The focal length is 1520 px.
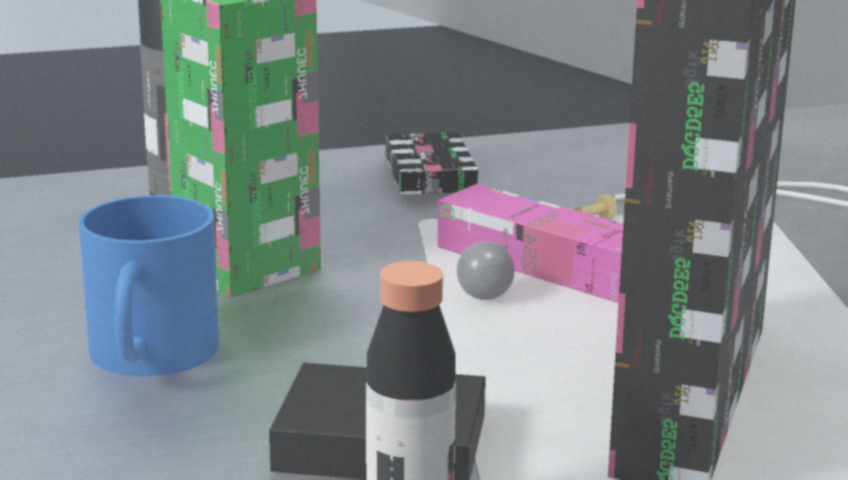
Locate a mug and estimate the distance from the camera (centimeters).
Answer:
(150, 284), 90.3 centimeters

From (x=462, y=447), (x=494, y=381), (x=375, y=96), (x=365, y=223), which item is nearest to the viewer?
(x=462, y=447)

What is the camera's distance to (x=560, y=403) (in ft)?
2.94

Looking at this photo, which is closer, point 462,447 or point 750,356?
point 462,447

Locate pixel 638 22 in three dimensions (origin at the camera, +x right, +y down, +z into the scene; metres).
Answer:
(0.102, -0.104, 0.723)

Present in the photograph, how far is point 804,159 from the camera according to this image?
4.348 feet

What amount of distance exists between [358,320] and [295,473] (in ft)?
0.67

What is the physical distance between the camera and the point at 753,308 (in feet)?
2.99

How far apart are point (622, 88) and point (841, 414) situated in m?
4.07

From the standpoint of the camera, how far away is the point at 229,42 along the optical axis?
97.4 centimetres

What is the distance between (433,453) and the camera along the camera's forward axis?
2.408 feet

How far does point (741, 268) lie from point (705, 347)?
0.220ft

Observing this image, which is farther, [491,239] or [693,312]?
[491,239]

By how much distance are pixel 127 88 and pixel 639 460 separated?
421.1 cm

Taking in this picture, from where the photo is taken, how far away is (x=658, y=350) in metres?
0.78

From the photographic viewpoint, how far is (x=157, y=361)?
92.2 cm

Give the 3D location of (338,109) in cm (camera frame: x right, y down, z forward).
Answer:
(-26.2, -39.9, 464.3)

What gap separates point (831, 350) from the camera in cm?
96.5
